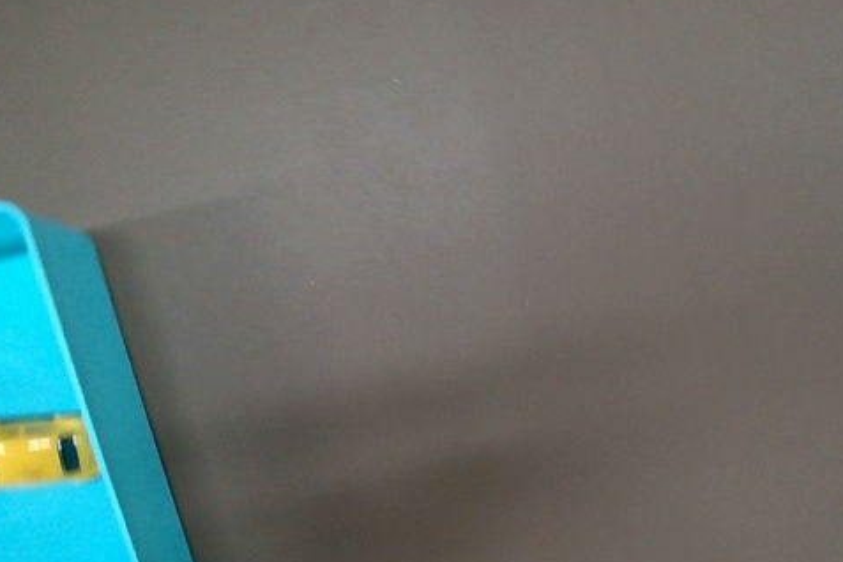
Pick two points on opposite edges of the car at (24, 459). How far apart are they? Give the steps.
Physical span ≈ 4.3 cm
Opposite edges: (20, 420), (27, 485)
Span in pixels = √((27 − 20)² + (485 − 420)²) = 65 px
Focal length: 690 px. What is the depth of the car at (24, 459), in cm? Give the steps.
Distance from the camera = focal length × physical span / span in pixels = 690 × 4.3 / 65 = 45.6 cm
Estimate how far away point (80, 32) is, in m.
0.420
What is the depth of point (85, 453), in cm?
44.6
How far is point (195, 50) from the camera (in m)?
0.425
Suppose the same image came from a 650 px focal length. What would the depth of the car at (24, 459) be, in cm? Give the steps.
Distance from the camera = focal length × physical span / span in pixels = 650 × 4.3 / 65 = 43.0 cm
